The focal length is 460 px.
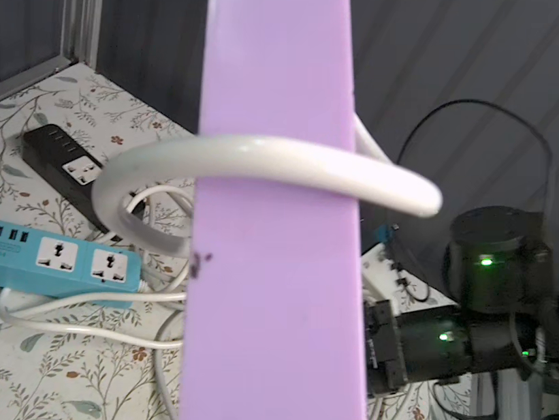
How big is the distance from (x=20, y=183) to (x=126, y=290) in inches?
7.49

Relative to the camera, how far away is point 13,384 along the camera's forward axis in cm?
37.7

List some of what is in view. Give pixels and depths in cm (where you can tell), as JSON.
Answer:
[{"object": "purple power strip", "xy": [276, 346], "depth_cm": 7.6}, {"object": "white cord", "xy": [270, 160]}]

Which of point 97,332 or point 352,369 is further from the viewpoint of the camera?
point 97,332

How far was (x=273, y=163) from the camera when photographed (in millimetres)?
81

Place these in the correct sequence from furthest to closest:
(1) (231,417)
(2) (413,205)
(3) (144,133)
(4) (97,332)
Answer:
(3) (144,133) > (4) (97,332) > (2) (413,205) > (1) (231,417)

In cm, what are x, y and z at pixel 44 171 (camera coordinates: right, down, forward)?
(-27.3, -3.9, 52.7)

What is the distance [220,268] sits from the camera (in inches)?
3.13

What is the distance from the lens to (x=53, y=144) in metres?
0.539

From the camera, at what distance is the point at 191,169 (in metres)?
0.083

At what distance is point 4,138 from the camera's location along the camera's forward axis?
0.552m

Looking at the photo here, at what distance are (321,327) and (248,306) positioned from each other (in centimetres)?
1.3

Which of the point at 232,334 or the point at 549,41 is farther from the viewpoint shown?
the point at 549,41

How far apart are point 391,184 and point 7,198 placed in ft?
1.713

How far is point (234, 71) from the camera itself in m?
0.095

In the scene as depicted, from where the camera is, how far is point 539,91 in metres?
0.557

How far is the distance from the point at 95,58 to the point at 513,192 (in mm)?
653

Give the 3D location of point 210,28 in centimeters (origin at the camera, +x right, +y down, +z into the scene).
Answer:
(-1.5, -3.5, 9.9)
